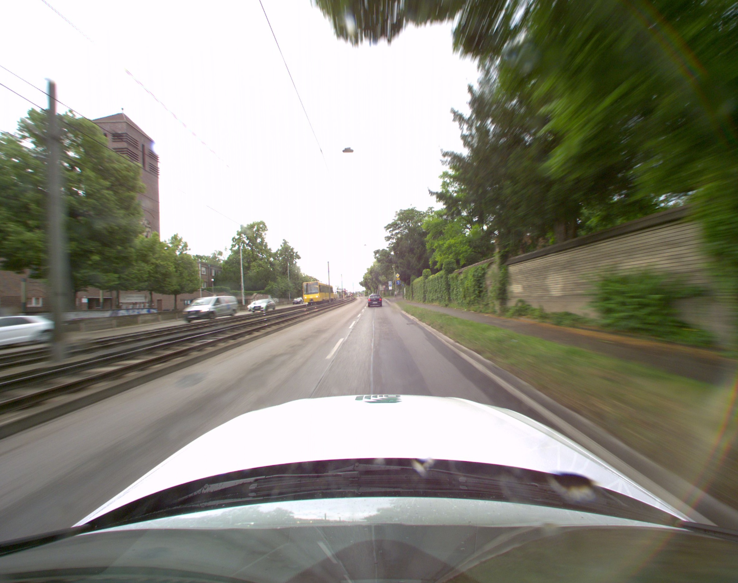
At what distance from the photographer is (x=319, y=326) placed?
13.8 meters

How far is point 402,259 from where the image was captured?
40.8m

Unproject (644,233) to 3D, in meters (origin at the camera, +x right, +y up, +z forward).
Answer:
(6.32, 1.30, 6.46)

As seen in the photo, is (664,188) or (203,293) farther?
(203,293)

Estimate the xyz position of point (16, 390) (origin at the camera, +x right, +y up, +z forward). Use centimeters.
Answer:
(-656, -182, 506)

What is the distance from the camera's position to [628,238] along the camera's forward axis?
269 inches

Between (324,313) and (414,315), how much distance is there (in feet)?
30.0

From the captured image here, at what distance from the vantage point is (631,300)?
6288 millimetres

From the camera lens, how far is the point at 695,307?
5482 millimetres

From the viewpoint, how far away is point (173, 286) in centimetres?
3801

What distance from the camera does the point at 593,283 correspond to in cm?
744

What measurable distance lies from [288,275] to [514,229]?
66567 millimetres

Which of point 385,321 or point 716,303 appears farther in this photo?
point 385,321

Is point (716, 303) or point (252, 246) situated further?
point (252, 246)

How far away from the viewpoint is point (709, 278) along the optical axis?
5.06 m

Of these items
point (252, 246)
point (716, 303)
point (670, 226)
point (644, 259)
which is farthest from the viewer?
point (252, 246)

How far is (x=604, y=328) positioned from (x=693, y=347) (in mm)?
2012

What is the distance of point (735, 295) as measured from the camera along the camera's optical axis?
475 centimetres

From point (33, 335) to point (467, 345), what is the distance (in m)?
19.0

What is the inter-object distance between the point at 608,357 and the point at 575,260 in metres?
5.03

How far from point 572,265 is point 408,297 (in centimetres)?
3216

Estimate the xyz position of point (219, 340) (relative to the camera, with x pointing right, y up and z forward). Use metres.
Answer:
(-5.24, -1.70, 9.32)

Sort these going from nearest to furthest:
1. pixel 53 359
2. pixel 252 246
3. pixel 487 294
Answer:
pixel 53 359, pixel 487 294, pixel 252 246
